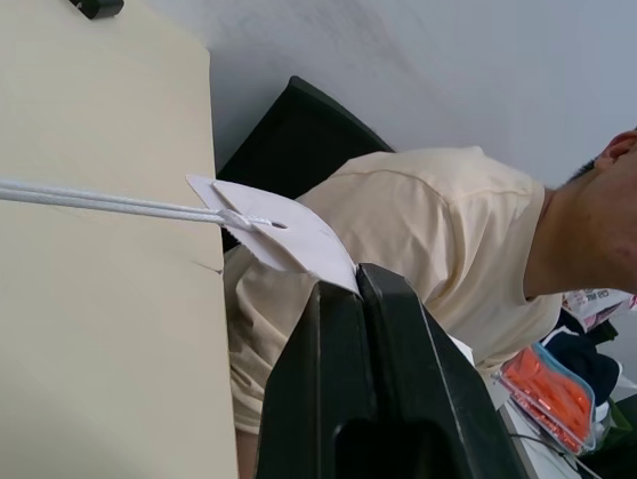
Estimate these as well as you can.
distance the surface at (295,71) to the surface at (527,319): 509 millimetres
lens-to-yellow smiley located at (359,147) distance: not in this picture
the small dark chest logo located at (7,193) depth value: not found
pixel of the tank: not in the image
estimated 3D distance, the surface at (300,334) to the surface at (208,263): 358 millimetres
